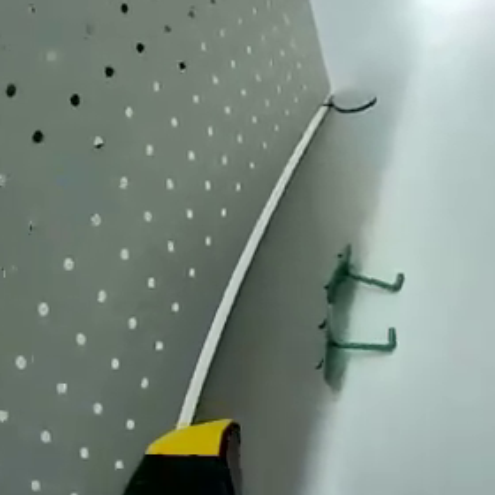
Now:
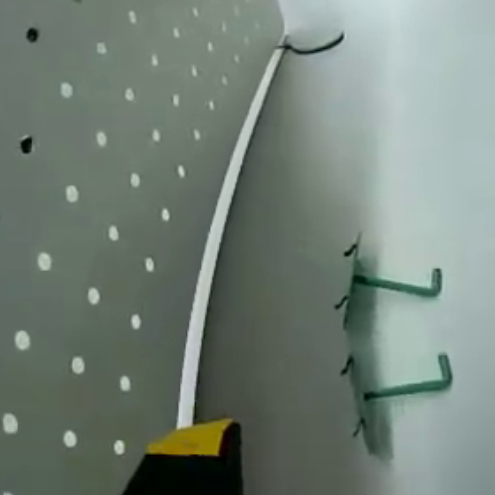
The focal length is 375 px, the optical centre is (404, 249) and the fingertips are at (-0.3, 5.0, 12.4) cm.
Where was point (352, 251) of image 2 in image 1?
[344, 254]
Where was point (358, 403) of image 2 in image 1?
[325, 348]
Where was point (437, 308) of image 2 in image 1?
[397, 298]
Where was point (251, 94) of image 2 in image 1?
[293, 142]
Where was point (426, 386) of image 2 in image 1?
[376, 346]
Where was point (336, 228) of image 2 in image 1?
[338, 239]
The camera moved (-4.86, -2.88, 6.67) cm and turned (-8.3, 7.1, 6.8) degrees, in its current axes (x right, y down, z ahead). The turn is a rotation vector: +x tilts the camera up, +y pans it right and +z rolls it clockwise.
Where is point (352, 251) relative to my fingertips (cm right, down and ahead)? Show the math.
In image 1: (344, 254)
Lens distortion: small
With the camera's turn undone = (344, 254) rotated by (8.3, -7.1, -6.8) degrees = (292, 209)
Disparity in x = 292 - 352 = -60 px
Pixels from centre = 292 - 404 = -112 px
Depth = (focal length * move right - pixels from centre * move ahead) / disparity = (375 * (-4.86) - (-112) * 6.67) / (-60) = (-1822.5 - (-747.04)) / (-60) = -1075.46 / (-60) = 17.9 cm
Right of the camera = (x - centre x) * depth / focal length = (352 - 404) * 17.9 / 375 = -2.5 cm
Down from the camera = (y - centre y) * depth / focal length = (251 - 249) * 17.9 / 375 = 0.1 cm
From the fingertips = (right, down, depth) - fingertips = (-2.5, 0.1, 17.9) - (-0.3, 5.0, 12.4) = (-2.2, -4.9, 5.5) cm
Would closing now pinch that exact spot? no
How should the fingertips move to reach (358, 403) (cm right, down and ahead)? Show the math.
In image 1: (325, 348)
Lens distortion: large, but it has little effect on this depth
With the camera's turn undone = (325, 348) rotated by (8.3, -7.1, -6.8) degrees = (287, 305)
Disparity in y = 305 - 403 = -98 px
Pixels from centre = 305 - 249 = 56 px
Depth = (focal length * move down - pixels from centre * move ahead) / disparity = (375 * (-2.88) - 56 * 6.67) / (-98) = (-1080 - 373.52) / (-98) = -1453.52 / (-98) = 14.8 cm
Right of the camera ~ -1.9 cm
Down from the camera ~ 6.5 cm
From the fingertips = (right, down, depth) - fingertips = (-1.9, 6.5, 14.8) - (-0.3, 5.0, 12.4) = (-1.6, 1.5, 2.4) cm
Would closing now pinch that exact spot? no
